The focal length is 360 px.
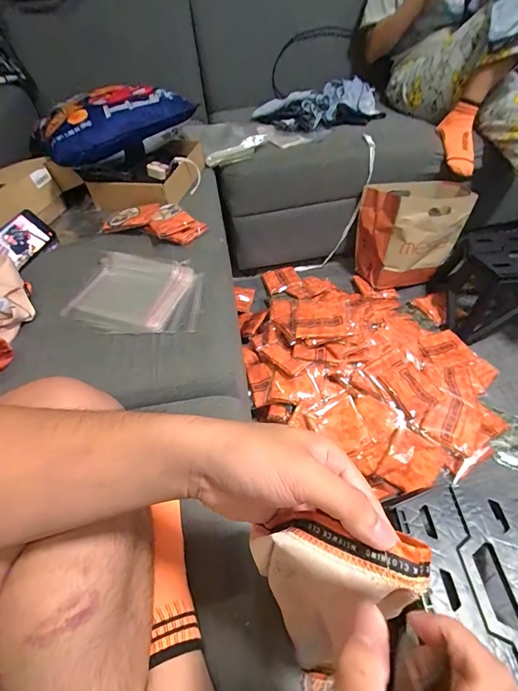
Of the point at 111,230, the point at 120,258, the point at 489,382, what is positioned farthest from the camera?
the point at 489,382

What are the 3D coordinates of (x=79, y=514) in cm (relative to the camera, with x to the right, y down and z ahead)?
(-11.7, 11.0, 23.3)

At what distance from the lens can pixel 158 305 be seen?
658 mm

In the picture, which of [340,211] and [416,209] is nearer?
[416,209]

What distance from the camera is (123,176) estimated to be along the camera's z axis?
0.854 meters

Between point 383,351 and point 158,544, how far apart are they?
719 mm

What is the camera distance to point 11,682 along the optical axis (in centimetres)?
25.8

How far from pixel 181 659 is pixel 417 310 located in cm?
103.8

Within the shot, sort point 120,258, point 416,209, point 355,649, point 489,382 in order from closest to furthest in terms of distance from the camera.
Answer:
1. point 355,649
2. point 120,258
3. point 489,382
4. point 416,209

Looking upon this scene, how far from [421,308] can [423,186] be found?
0.369 metres

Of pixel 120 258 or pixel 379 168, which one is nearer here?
pixel 120 258

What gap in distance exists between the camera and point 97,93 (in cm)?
84.3

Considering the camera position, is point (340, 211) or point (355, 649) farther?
point (340, 211)

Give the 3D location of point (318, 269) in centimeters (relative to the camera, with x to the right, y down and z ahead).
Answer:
(21.9, -28.1, 132.7)

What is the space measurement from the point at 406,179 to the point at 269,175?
424 mm

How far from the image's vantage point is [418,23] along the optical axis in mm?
1101

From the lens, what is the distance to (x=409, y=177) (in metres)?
1.096

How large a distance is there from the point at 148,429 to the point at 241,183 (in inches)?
39.41

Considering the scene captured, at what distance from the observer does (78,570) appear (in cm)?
27.6

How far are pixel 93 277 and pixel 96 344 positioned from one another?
181 mm

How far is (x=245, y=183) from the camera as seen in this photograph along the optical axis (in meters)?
1.077

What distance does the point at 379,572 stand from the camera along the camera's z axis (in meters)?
0.195

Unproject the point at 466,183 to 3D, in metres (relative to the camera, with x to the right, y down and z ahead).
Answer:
(0.610, -0.477, 1.054)
